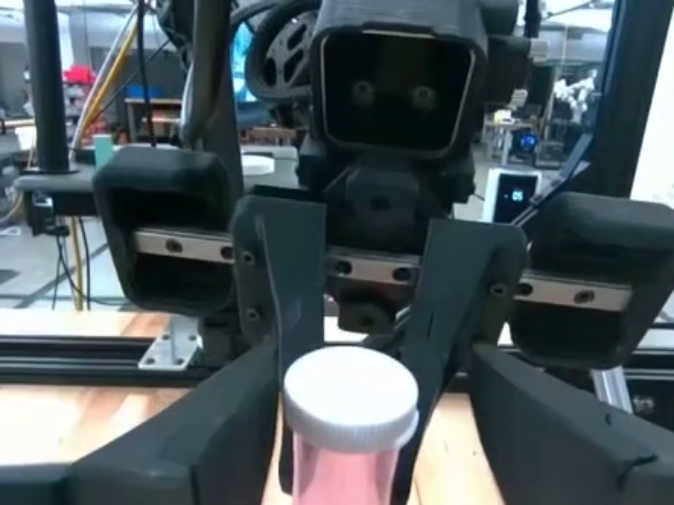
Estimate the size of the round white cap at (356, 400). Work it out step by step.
Physical span ~ 2.4 cm
Edge pixels: (285, 400), (416, 400)
Span in the image = 416 - 285 = 131 px
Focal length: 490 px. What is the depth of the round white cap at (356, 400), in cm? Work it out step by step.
Distance from the camera = focal length * physical span / span in the image = 490 * 2.4 / 131 = 9.0 cm
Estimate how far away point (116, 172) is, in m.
0.153
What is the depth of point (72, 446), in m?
0.420
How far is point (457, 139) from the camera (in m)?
0.152
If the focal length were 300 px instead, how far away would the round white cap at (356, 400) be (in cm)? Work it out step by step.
Distance from the camera = focal length * physical span / span in the image = 300 * 2.4 / 131 = 5.5 cm
